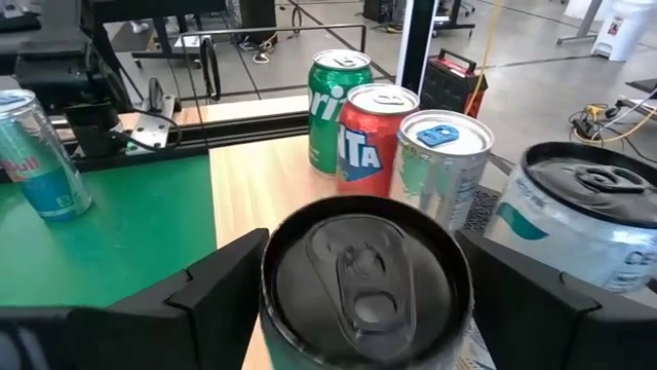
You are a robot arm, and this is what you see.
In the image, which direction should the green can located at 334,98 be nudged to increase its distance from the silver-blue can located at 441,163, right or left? left
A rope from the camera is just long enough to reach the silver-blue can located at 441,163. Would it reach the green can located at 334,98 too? no
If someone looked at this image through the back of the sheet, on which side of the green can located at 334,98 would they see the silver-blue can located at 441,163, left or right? left
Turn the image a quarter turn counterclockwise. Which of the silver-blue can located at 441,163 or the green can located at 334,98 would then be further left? the green can
